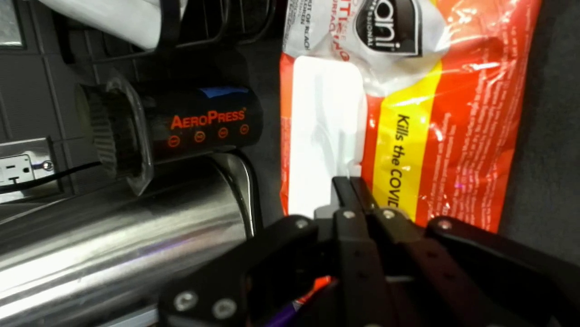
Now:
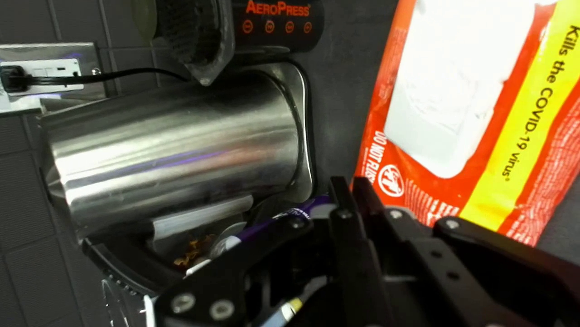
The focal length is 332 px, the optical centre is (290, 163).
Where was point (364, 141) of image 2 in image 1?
hidden
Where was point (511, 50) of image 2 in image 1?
hidden
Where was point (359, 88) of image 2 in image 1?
hidden
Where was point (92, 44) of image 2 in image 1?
[45, 139]
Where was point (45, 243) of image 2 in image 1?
out of view
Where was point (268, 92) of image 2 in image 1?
[213, 185]
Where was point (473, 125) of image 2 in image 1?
hidden
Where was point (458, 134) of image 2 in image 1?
hidden
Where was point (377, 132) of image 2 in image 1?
hidden
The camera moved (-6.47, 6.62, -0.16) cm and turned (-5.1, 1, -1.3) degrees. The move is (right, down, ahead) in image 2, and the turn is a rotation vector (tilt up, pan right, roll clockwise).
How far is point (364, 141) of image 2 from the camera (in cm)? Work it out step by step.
Match in image 1: hidden, so can't triangulate
Depth by eye ≈ 26.6 cm
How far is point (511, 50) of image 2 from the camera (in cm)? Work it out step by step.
Match in image 1: hidden, so can't triangulate
Depth by eye ≈ 16.0 cm
